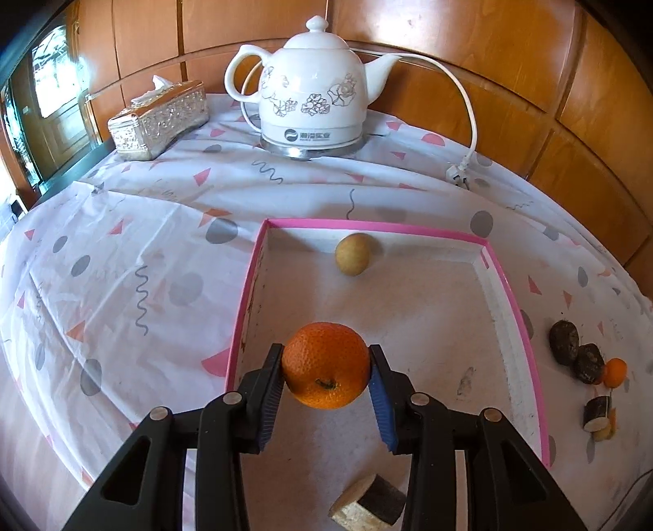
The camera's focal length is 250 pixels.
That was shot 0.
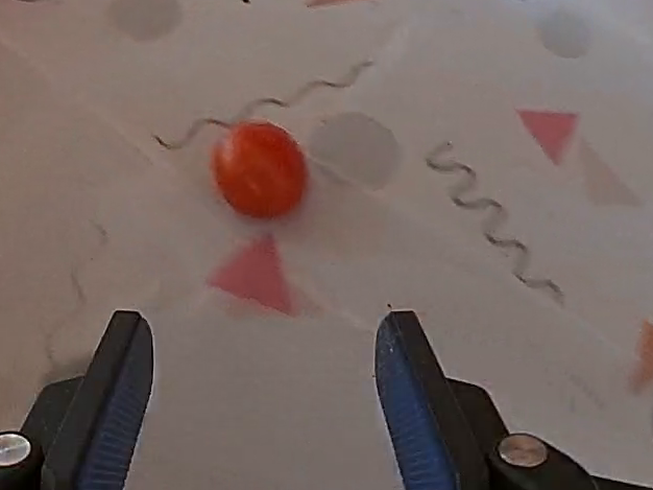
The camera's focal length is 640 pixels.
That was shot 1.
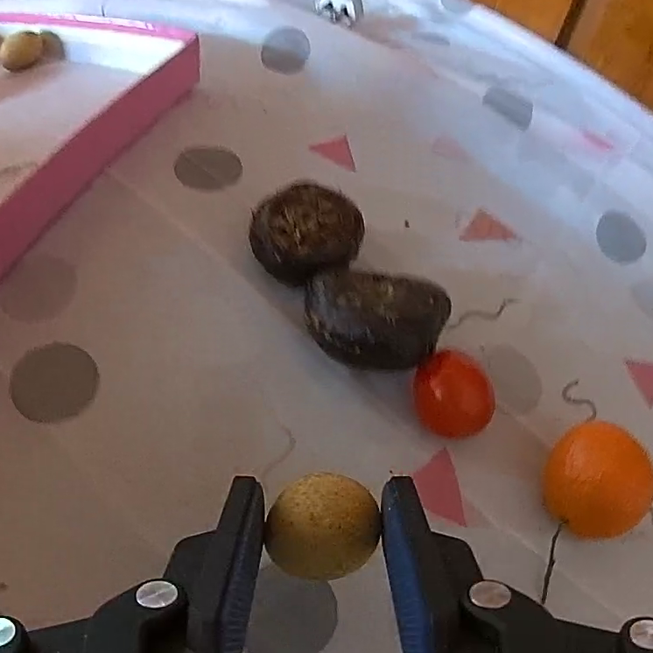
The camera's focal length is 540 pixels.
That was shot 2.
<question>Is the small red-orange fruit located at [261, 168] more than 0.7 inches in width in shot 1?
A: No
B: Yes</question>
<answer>B</answer>
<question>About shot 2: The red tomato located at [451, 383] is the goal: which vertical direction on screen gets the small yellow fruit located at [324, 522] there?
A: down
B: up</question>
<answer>B</answer>
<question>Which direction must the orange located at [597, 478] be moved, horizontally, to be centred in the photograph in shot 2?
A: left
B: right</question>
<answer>A</answer>
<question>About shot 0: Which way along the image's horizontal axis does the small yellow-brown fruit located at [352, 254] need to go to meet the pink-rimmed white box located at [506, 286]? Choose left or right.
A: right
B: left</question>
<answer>A</answer>
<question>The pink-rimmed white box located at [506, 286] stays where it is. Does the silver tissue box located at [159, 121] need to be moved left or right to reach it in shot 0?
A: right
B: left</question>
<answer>A</answer>
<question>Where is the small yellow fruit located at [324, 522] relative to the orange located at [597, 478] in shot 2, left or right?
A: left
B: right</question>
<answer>A</answer>
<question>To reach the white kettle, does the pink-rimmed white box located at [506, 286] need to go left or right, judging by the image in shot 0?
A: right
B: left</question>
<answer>B</answer>
